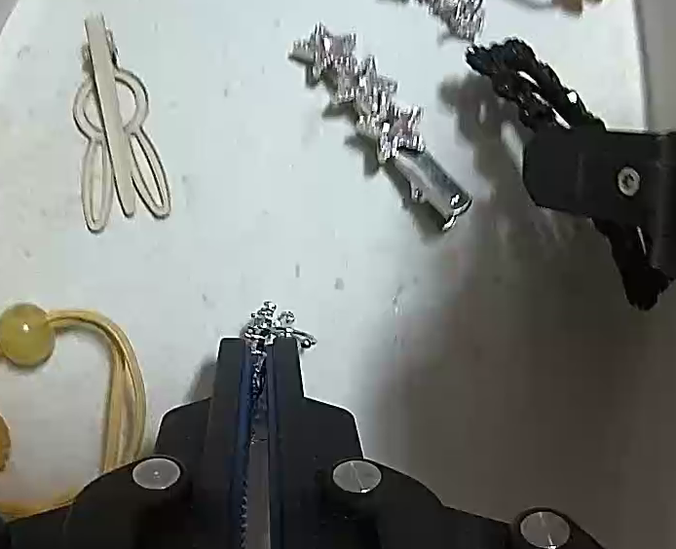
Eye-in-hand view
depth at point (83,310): 125 mm
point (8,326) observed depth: 118 mm
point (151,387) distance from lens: 130 mm
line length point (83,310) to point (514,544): 100 mm
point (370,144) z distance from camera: 153 mm
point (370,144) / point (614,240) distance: 67 mm
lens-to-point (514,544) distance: 71 mm
